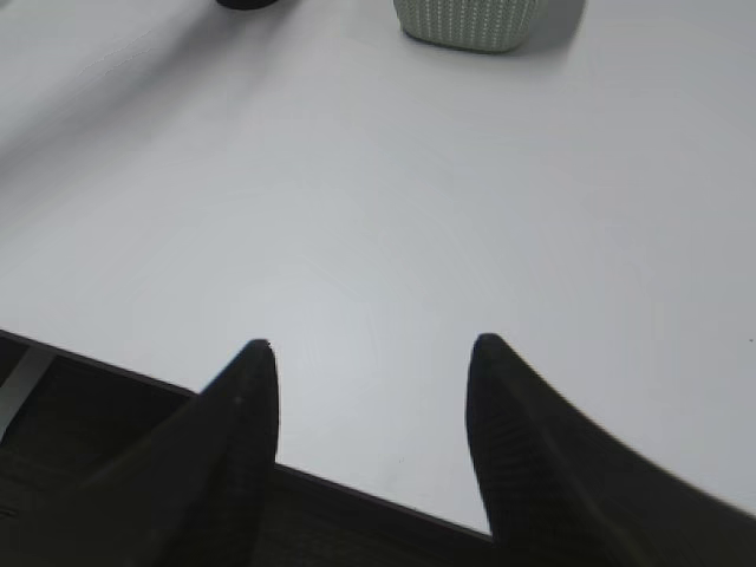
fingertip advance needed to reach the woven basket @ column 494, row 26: 16.9 inches
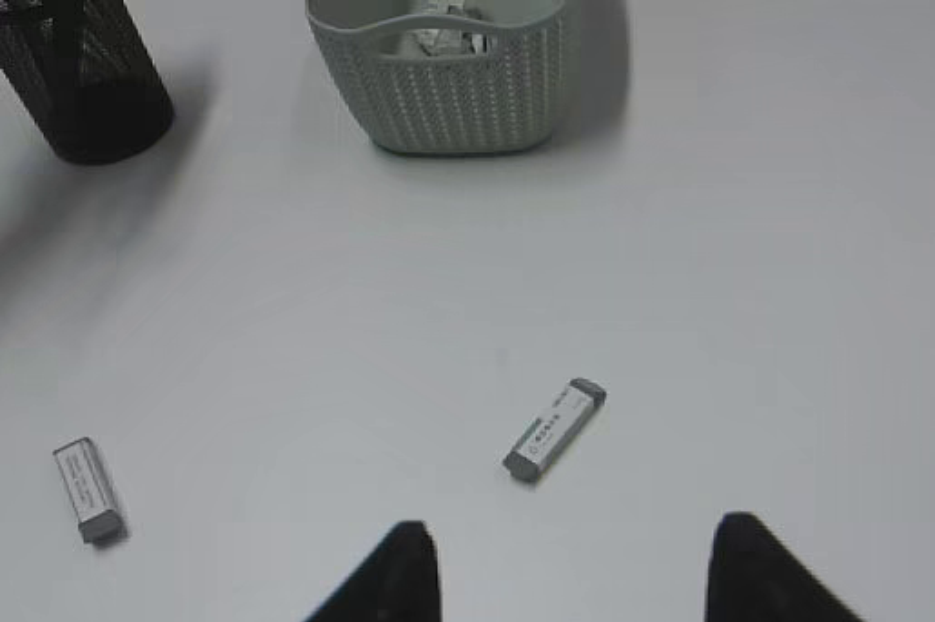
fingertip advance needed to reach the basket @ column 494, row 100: 16.5 inches
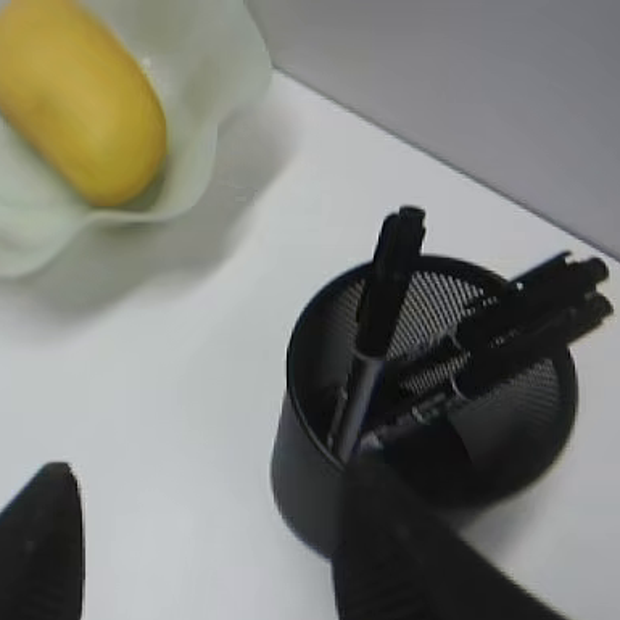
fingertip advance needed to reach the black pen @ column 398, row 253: 3.5 inches
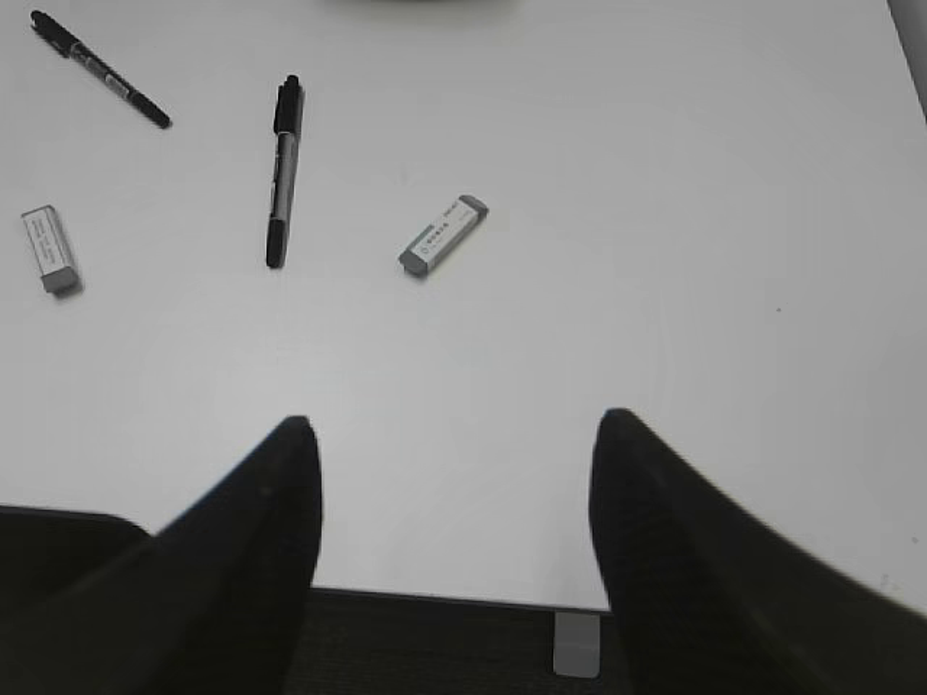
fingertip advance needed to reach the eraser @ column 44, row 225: 11.0 inches
